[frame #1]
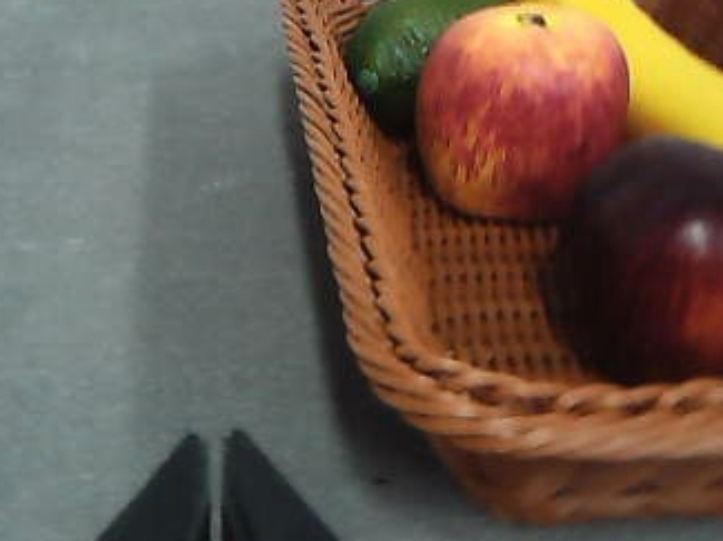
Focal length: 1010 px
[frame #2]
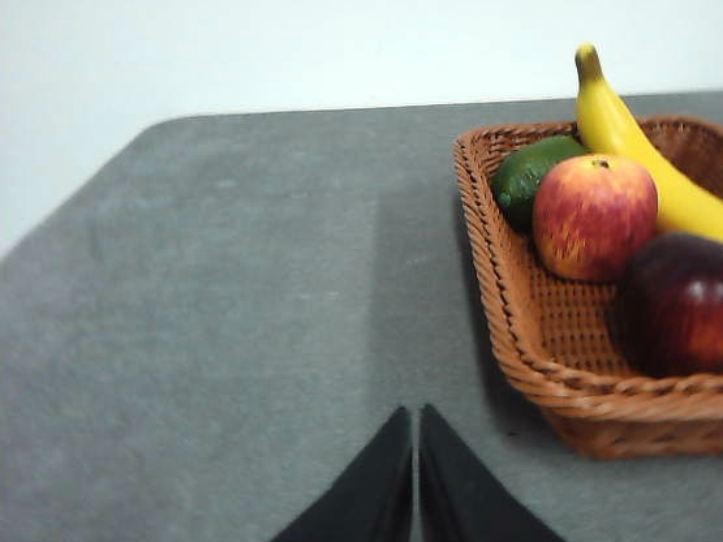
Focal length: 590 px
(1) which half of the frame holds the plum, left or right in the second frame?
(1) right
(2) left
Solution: (1)
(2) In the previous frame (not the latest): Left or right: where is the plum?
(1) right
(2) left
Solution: (1)
